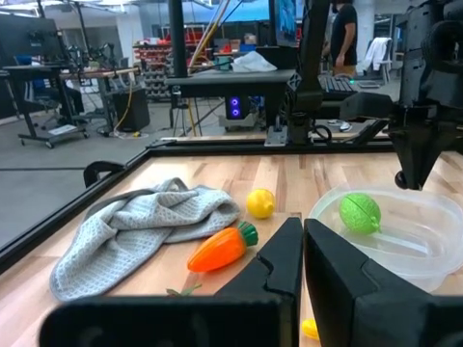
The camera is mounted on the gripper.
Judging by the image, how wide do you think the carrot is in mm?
I'd put it at 36 mm.
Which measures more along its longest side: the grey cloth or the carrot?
It's the grey cloth.
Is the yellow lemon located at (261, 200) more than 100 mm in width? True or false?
false
